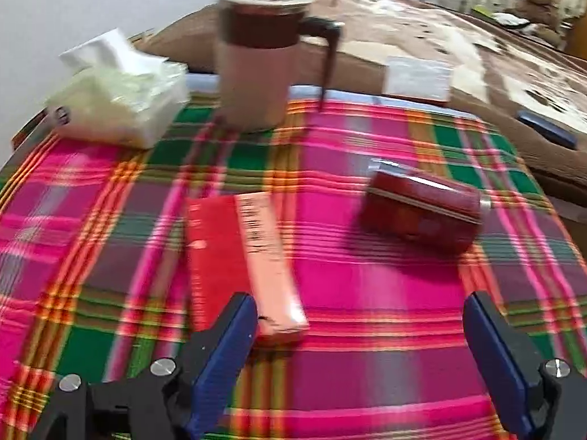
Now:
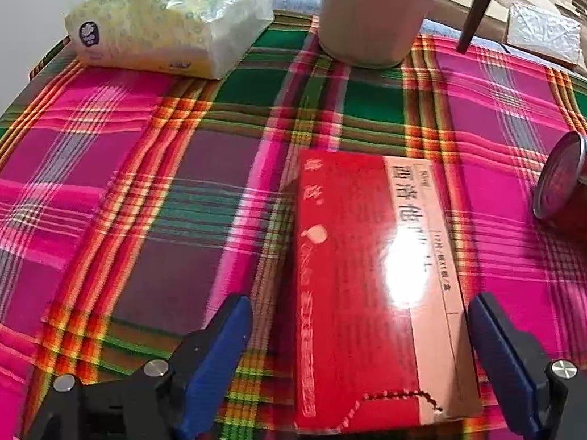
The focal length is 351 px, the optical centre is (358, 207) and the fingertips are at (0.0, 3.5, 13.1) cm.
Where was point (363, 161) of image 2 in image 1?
[225, 201]
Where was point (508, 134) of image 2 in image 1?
[350, 168]
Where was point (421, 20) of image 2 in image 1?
[287, 93]
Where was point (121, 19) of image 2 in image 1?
[83, 106]
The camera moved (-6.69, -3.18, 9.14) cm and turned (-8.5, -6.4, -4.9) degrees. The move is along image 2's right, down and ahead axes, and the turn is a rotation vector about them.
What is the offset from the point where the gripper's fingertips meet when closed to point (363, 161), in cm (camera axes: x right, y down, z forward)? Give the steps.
In image 1: (225, 201)
Lens distortion: too large to triangulate
Estimated depth ≈ 14.8 cm
Right of the camera = (x - centre x) * depth / focal length = (363 - 358) * 14.8 / 351 = 0.2 cm
Down from the camera = (y - centre y) * depth / focal length = (161 - 207) * 14.8 / 351 = -1.9 cm
Offset = (right, down, depth) - fingertips = (0.2, -1.9, 14.8) - (0.0, 3.5, 13.1) = (0.2, -5.4, 1.7) cm
Would the fingertips close on that exact spot? no
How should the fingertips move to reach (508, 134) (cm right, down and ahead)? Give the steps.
In image 1: (350, 168)
Lens distortion: too large to triangulate
Estimated depth ≈ 21.3 cm
Right of the camera ≈ 9.9 cm
Down from the camera ≈ -4.8 cm
Offset = (right, down, depth) - fingertips = (9.9, -4.8, 21.3) - (0.0, 3.5, 13.1) = (9.9, -8.3, 8.2) cm
Would the fingertips close on that exact spot? no
